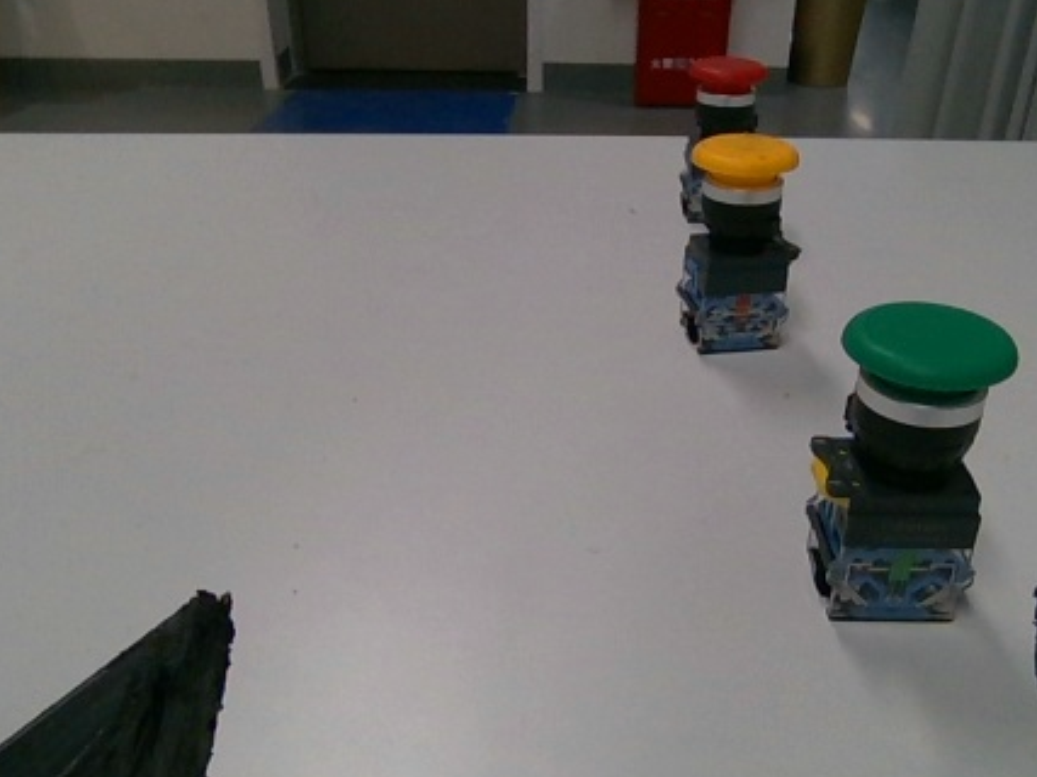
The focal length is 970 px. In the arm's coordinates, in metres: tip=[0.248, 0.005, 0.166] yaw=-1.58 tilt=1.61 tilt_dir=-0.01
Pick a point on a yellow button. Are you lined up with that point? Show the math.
Yellow button: at (739, 159)
Going straight down, the gripper lands: below the image
Offset right in the image: about 0.059 m
Offset up in the image: about 0.258 m
Image right, in the arm's axes = (cos(yaw), sin(yaw)) = (cos(-1.58), sin(-1.58)) = (-0.009, -1.000)
Image up, in the arm's axes = (-sin(yaw), cos(yaw)) = (1.000, -0.009)
Move = offset right * image right + offset up * image up = 0.059 * (-0.009, -1.000) + 0.258 * (1.000, -0.009) = (0.257, -0.061) m
Target = tip + move = (0.248, 0.005) + (0.257, -0.061) = (0.505, -0.056) m
Distance to move = sqrt(0.257^2 + (-0.061)^2) = 0.264 m
Lined up (within 0.02 m)? 0.264 >= 0.02, so no
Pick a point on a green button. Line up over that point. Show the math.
Green button: at (911, 346)
Going straight down, the gripper lands: below the image
Offset right in the image: about 0.072 m
Offset up in the image: about 0.117 m
Image right, in the arm's axes = (cos(yaw), sin(yaw)) = (cos(-1.58), sin(-1.58)) = (-0.009, -1.000)
Image up, in the arm's axes = (-sin(yaw), cos(yaw)) = (1.000, -0.009)
Move = offset right * image right + offset up * image up = 0.072 * (-0.009, -1.000) + 0.117 * (1.000, -0.009) = (0.116, -0.073) m
Target = tip + move = (0.248, 0.005) + (0.116, -0.073) = (0.364, -0.068) m
Distance to move = sqrt(0.116^2 + (-0.073)^2) = 0.137 m
Lined up before moving (within 0.02 m)? 0.137 >= 0.02, so no
